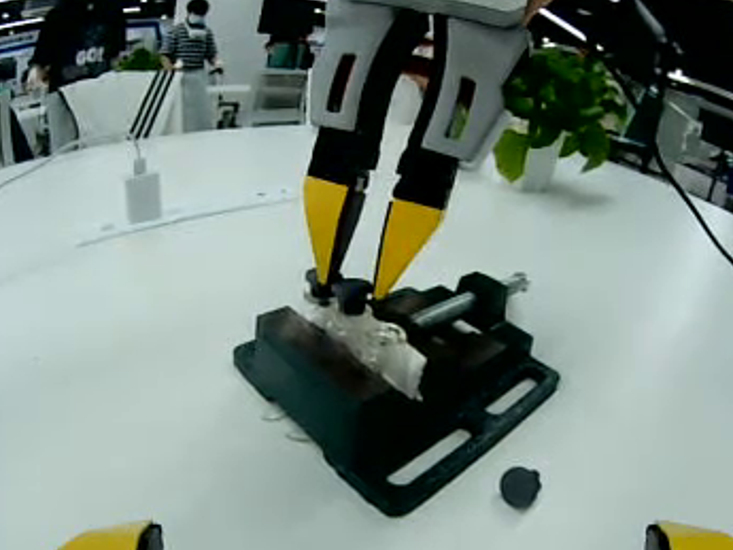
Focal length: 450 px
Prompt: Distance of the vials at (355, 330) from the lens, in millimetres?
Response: About 205 millimetres.

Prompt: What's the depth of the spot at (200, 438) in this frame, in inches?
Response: About 7.8 inches.

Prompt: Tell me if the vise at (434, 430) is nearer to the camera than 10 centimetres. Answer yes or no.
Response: no

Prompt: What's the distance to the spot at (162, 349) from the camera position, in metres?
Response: 0.261 metres, roughly.

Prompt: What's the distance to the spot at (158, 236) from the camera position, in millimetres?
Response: That's 434 millimetres.

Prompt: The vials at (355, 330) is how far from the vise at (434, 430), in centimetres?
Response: I get 6.3 centimetres.

